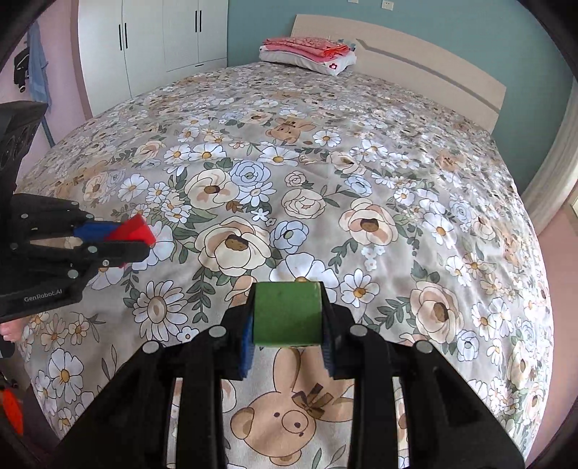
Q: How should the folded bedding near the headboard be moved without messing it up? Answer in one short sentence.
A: Support the stack from underneath and lift it level so the folds stay in place.
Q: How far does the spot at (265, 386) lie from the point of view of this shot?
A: I'd say 172mm.
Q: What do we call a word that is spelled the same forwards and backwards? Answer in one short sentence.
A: It is called a palindrome.
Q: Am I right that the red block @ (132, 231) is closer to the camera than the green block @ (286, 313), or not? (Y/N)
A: N.
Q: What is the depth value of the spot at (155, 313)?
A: The depth is 208mm.
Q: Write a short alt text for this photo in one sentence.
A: Black grippers hold small colored objects above a bed in a bedroom.
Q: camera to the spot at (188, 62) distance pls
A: Roughly 1577mm from the viewpoint.
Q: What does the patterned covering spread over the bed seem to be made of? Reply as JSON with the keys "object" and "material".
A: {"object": "bed covering", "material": "fabric"}
